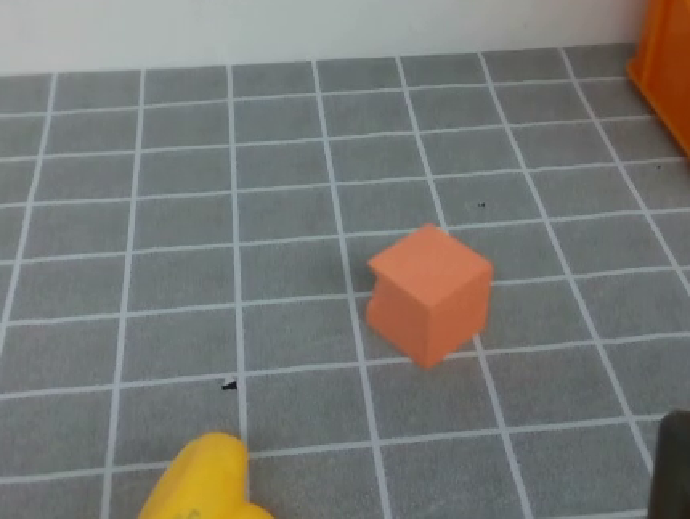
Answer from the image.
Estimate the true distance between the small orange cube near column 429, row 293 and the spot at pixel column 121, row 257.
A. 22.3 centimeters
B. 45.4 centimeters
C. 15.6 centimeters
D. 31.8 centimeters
C
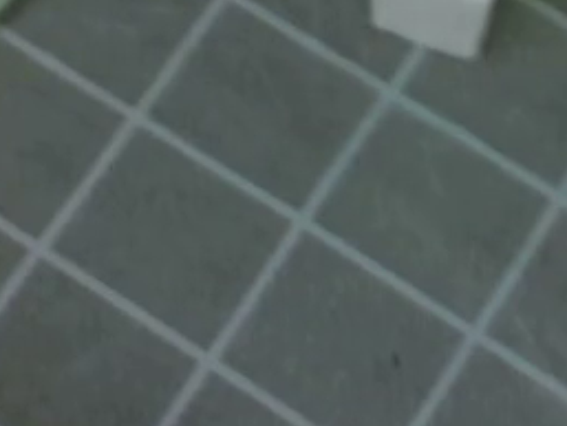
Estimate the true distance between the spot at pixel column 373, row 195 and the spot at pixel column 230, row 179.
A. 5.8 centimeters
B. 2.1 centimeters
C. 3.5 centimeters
C
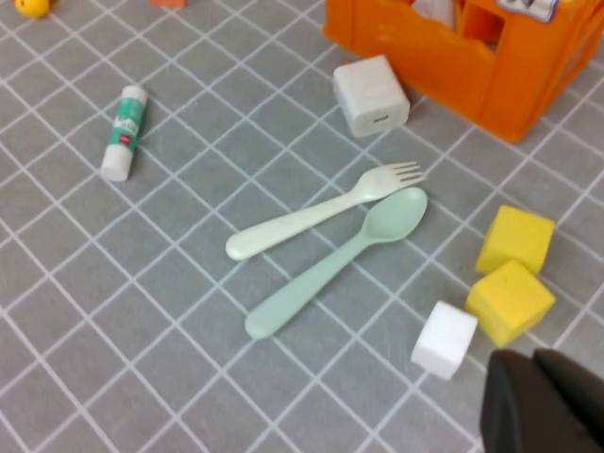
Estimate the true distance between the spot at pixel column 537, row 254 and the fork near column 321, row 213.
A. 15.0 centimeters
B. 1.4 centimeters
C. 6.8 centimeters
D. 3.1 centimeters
A
